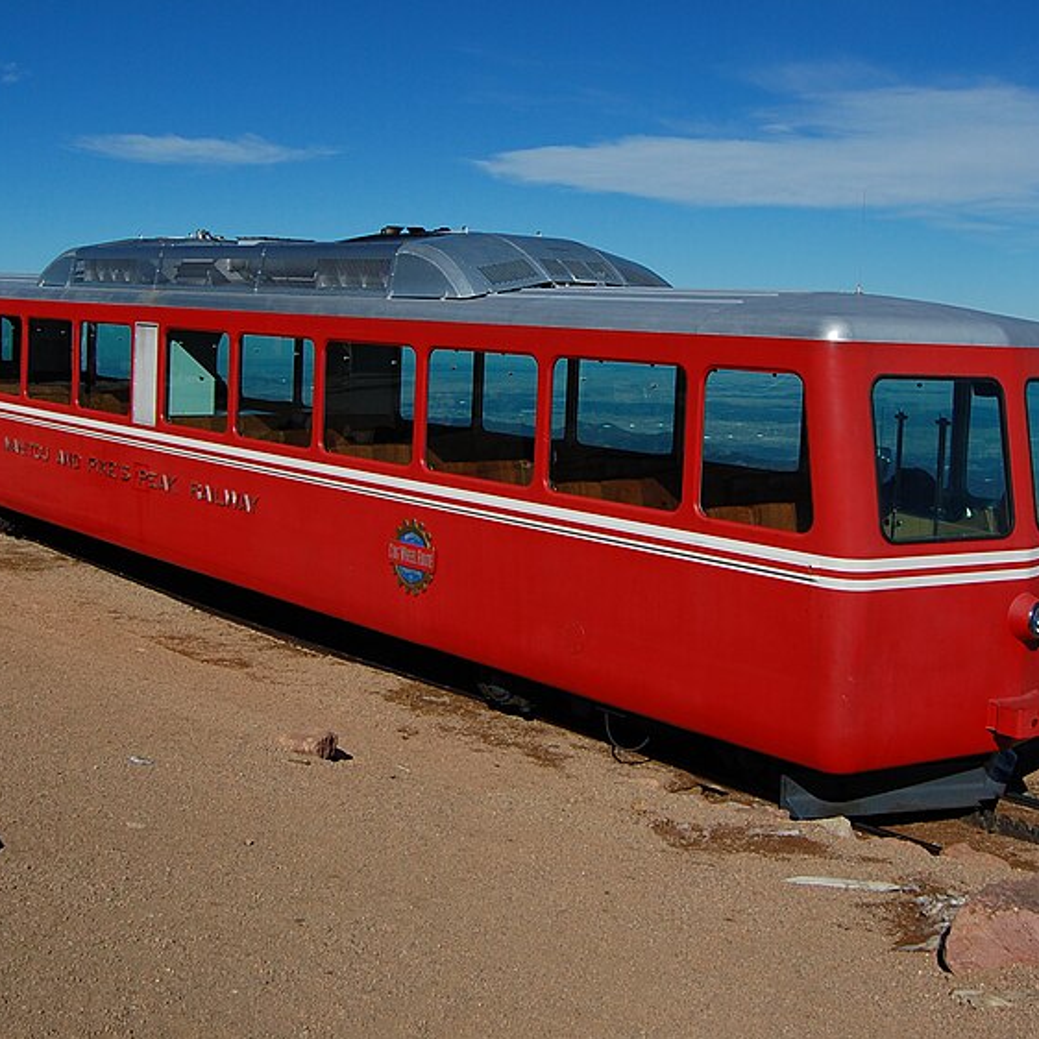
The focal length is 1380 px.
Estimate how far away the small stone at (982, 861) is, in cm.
723.4
